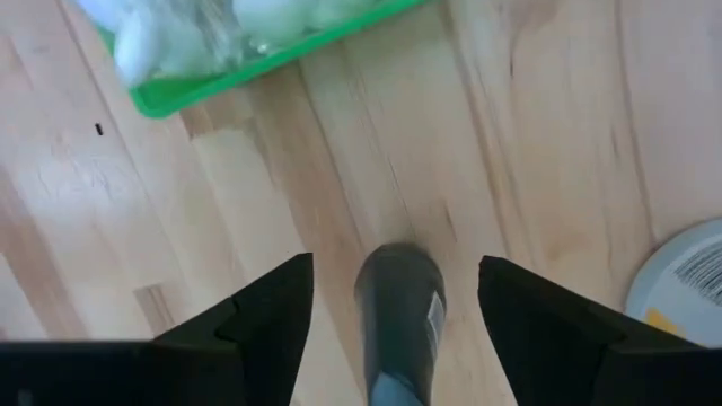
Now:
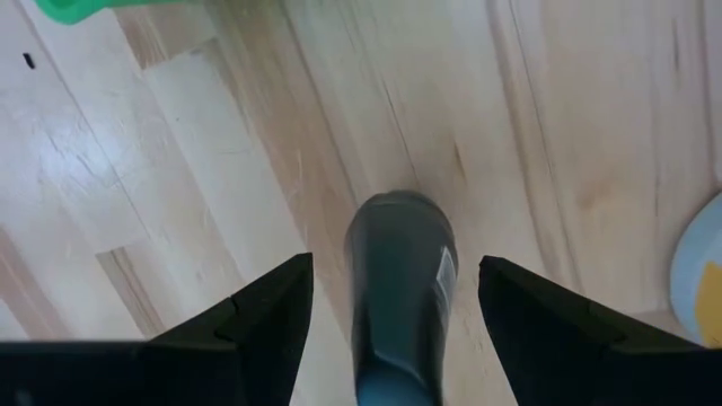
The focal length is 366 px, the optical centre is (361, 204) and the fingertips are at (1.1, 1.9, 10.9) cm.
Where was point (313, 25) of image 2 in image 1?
[332, 110]
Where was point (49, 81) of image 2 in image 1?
[112, 145]
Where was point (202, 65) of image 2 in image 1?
[241, 138]
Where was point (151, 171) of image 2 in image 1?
[190, 220]
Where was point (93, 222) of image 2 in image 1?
[134, 262]
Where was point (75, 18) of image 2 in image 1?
[159, 115]
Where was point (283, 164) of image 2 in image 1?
[303, 217]
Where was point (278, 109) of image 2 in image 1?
[300, 173]
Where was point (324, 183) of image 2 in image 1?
[337, 233]
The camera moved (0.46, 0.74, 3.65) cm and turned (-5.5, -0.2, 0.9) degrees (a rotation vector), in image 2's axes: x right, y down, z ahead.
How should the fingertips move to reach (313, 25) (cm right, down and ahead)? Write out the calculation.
In image 1: (332, 110)
Lens distortion: small
Corrected for the turn = (332, 110) rotated by (5.5, 0.2, -0.9) degrees = (331, 72)
Disparity in y = 72 - 25 = 47 px
Pixels from centre = 72 - 204 = -132 px
Depth = (focal length · move down - pixels from centre · move ahead) / disparity = (366 · 0.74 - (-132) · 3.65) / 47 = (270.84 - (-481.8)) / 47 = 752.64 / 47 = 16.0 cm
Right of the camera = (x - centre x) · depth / focal length = (313 - 361) · 16.0 / 366 = -2.1 cm
Down from the camera = (y - centre y) · depth / focal length = (25 - 204) · 16.0 / 366 = -7.8 cm
From the fingertips = (right, down, depth) - fingertips = (-2.1, -7.8, 16.0) - (1.1, 1.9, 10.9) = (-3.2, -9.7, 5.1) cm
If I closed now, would that point be between the fingertips? no
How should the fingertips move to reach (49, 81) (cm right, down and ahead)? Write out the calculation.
In image 1: (112, 145)
Lens distortion: small
Corrected for the turn = (112, 145) rotated by (5.5, 0.2, -0.9) degrees = (108, 112)
Disparity in x = 108 - 49 = 59 px
Pixels from centre = 108 - 361 = -253 px
Depth = (focal length · move right - pixels from centre · move ahead) / disparity = (366 · 0.46 - (-253) · 3.65) / 59 = (168.36 - (-923.45)) / 59 = 1091.81 / 59 = 18.5 cm
Right of the camera ≈ -16.0 cm
Down from the camera ≈ -6.3 cm
From the fingertips = (right, down, depth) - fingertips = (-16.0, -6.3, 18.5) - (1.1, 1.9, 10.9) = (-17.1, -8.2, 7.6) cm
If I closed now, would that point be between the fingertips? no
